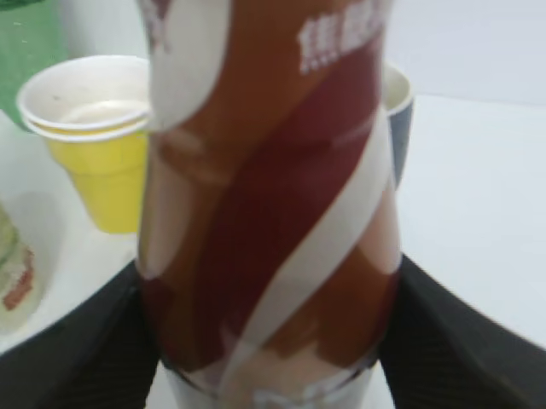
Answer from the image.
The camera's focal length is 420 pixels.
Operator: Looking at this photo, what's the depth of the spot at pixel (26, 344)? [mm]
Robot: about 73 millimeters
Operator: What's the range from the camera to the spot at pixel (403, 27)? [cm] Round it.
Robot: about 34 centimeters
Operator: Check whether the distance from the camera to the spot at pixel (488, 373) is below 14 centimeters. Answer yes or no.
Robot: yes
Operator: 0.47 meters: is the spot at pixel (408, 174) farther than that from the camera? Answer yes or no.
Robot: no
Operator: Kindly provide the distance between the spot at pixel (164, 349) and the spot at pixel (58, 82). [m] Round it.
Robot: about 0.19 meters
